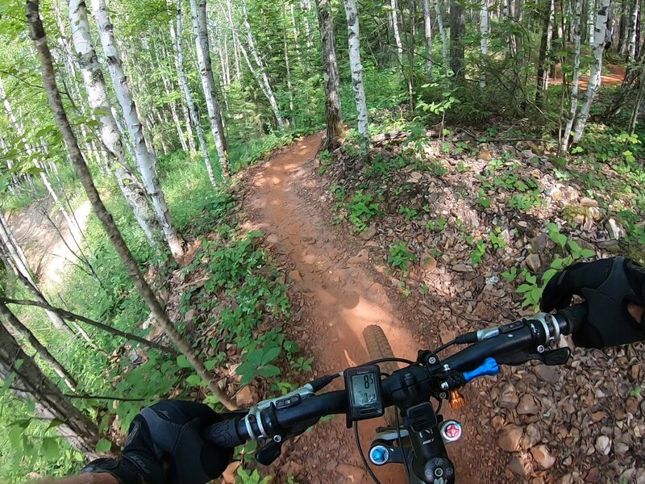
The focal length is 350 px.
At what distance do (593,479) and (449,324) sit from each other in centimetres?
224

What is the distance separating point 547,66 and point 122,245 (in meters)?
9.62

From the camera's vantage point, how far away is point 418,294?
5777mm

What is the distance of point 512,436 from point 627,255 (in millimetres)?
3108

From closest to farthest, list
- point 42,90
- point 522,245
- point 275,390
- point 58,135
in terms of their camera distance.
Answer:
point 58,135 → point 275,390 → point 522,245 → point 42,90

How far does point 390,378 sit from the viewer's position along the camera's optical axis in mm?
1648

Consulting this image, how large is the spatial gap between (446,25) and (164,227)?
1875 cm

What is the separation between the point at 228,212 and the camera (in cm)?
942

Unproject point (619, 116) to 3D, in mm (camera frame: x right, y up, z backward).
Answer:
(6870, 2899, -8109)

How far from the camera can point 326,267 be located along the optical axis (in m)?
6.71

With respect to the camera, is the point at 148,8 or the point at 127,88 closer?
the point at 127,88

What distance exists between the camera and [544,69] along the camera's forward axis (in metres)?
8.49

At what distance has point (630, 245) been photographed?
201 inches

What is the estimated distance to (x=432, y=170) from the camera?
7324 mm

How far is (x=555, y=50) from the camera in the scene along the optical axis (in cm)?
794

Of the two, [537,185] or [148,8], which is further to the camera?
[148,8]

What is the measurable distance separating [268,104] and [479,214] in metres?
17.8

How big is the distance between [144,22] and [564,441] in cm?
1488

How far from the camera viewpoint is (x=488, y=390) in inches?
174

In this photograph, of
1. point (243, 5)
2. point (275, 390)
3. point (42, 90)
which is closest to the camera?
point (275, 390)

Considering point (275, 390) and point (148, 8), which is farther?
point (148, 8)

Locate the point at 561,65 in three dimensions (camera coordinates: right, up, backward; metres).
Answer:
(4.90, 3.61, -7.19)

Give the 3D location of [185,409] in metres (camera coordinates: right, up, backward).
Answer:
(-0.65, -0.80, -1.67)
